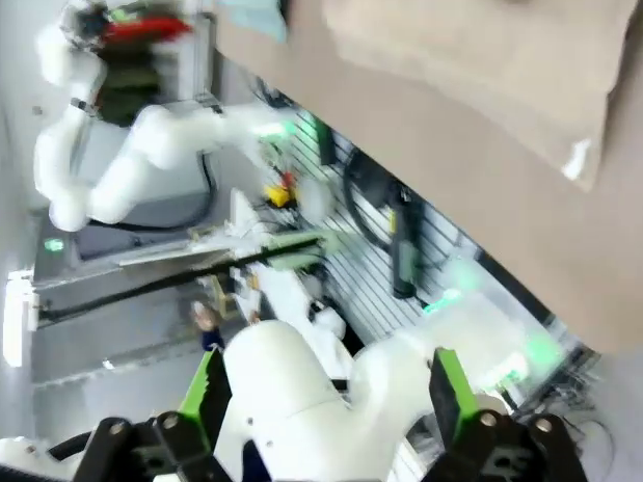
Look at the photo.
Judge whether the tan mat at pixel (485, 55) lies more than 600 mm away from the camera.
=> no
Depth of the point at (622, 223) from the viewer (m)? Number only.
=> 0.233
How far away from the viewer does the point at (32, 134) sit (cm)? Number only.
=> 321.8
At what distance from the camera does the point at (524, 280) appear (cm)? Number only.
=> 33.4
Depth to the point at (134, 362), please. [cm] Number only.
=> 305.6
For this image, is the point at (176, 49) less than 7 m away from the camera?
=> yes
